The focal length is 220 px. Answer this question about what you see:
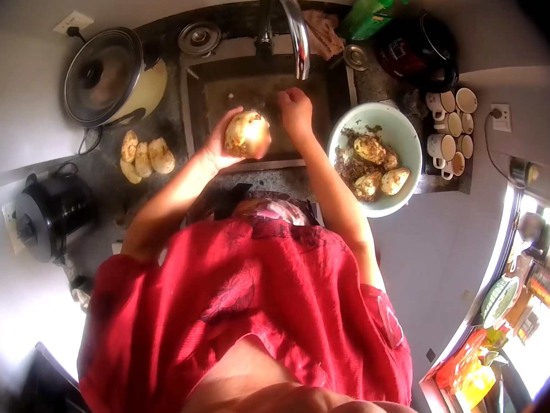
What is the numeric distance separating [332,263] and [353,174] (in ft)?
1.28

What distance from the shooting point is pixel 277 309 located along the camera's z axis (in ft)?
0.69

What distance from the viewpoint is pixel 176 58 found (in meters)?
0.47

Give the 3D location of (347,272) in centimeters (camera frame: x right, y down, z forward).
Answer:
(9.8, 8.7, 27.4)

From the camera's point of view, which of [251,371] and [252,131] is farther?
[252,131]

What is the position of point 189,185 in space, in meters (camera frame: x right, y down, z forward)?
(-0.158, -0.039, 0.385)

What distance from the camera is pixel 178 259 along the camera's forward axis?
23.0 cm

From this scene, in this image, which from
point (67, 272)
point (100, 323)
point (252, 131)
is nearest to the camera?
point (100, 323)

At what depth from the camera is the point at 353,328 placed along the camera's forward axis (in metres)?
0.21

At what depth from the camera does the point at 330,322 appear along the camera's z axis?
0.675 ft

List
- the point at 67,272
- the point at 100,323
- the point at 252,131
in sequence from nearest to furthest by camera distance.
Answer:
the point at 100,323
the point at 252,131
the point at 67,272

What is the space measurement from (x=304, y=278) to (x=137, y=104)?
1.600ft

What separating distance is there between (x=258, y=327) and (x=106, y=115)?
0.48m

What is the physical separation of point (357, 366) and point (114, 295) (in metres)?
0.27

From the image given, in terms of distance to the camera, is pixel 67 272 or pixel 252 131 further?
pixel 67 272

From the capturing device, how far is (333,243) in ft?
0.99

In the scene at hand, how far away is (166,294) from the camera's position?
0.619ft

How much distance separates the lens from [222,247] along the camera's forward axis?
25.7cm

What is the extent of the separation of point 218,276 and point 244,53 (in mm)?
549

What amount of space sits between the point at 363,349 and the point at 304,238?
0.17 meters

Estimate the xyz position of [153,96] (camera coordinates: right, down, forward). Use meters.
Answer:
(-0.296, -0.278, 0.439)

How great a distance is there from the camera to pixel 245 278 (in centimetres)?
22.7
